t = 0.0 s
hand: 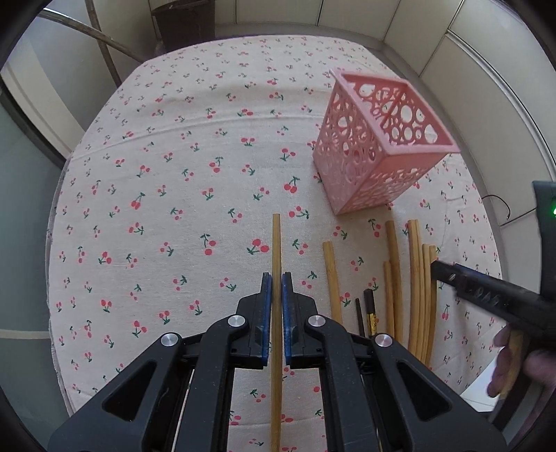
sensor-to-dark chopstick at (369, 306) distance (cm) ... 16.3
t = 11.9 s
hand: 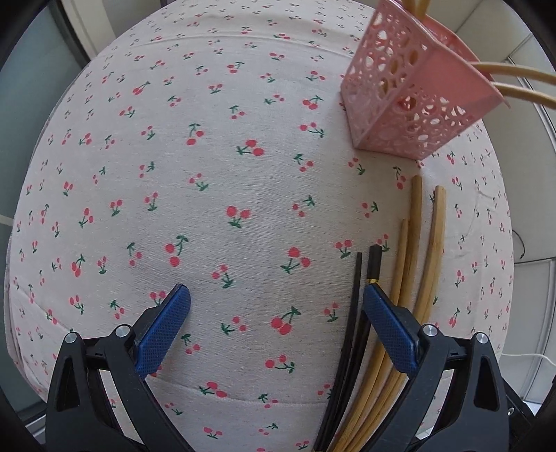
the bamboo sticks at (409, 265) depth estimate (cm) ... 12.7
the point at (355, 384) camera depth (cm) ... 11.1
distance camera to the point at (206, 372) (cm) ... 10.3
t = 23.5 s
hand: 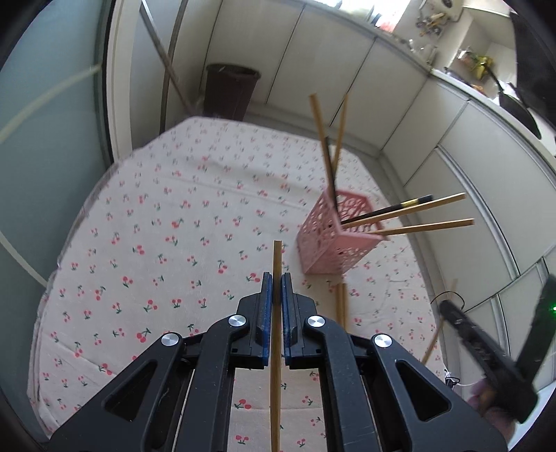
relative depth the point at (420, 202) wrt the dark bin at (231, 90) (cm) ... -55.8
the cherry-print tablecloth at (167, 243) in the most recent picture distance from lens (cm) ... 25.1
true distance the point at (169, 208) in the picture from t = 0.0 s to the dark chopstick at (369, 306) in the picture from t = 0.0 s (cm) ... 19.7
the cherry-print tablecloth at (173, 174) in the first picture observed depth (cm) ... 19.0
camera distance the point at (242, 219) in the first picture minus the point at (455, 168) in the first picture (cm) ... -5.2
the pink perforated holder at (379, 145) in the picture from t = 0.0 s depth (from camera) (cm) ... 9.9
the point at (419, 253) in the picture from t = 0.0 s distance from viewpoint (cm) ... 18.0
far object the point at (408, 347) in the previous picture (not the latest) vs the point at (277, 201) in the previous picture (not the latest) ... point at (277, 201) in the previous picture (not the latest)
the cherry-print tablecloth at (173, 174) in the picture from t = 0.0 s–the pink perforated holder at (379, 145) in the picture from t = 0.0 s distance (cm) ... 18.1
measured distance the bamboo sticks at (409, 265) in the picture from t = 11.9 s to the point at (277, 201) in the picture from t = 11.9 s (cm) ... 10.1
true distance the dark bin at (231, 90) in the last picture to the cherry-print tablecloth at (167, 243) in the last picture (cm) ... 79.9
